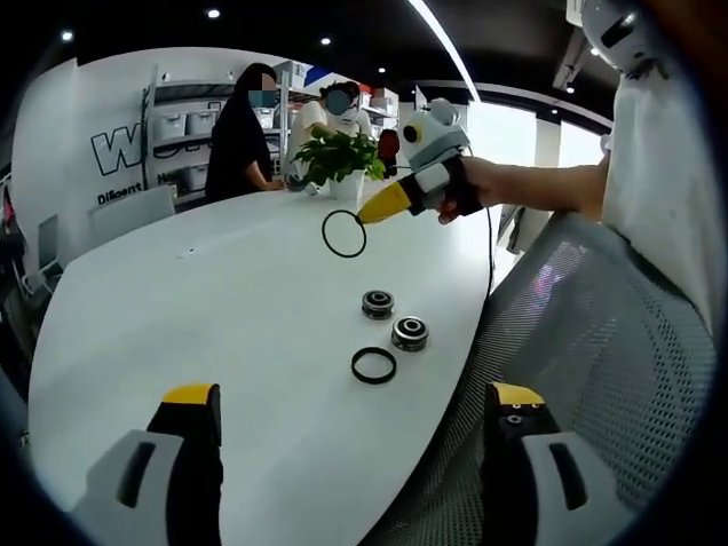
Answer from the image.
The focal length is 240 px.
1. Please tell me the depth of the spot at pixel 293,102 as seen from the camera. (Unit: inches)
101.8 inches
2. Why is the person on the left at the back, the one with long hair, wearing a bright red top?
That person's top is actually black, not bright red.
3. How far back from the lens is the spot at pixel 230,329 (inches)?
10.3 inches
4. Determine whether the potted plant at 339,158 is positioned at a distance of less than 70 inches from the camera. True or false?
true
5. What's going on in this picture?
Someone is using a hand-held gripper with yellow tips to hold a thin black ring over a white table, while two people stand near shelves in the background.
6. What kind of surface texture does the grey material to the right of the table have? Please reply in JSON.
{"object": "grey material right of the table", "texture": "perforated mesh with many small holes"}
